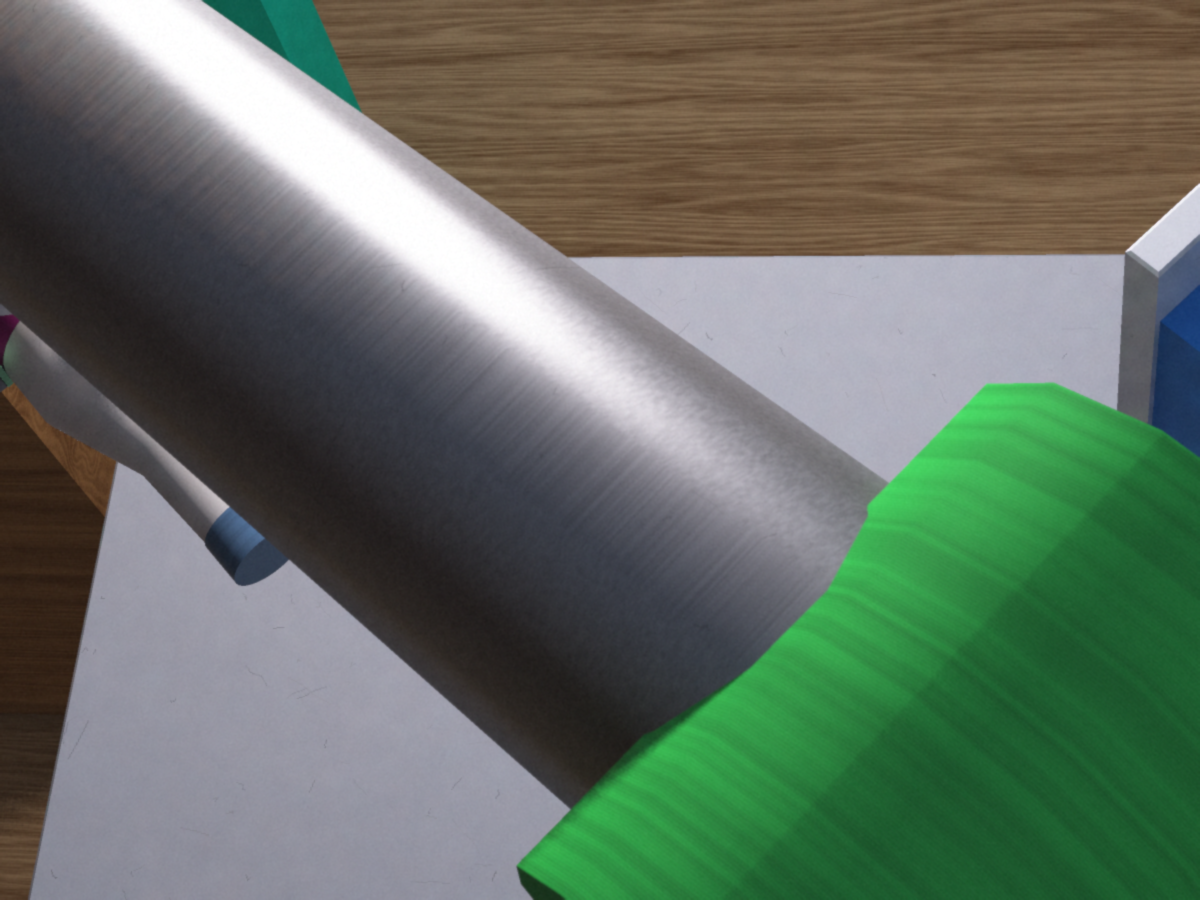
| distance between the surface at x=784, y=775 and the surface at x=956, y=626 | 3.4 cm |
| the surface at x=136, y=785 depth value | 115.4 cm |
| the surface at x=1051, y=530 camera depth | 36.5 cm |
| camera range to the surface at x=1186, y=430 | 70.4 cm |
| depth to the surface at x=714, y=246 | 193.9 cm |
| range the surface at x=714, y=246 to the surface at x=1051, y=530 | 158.4 cm |
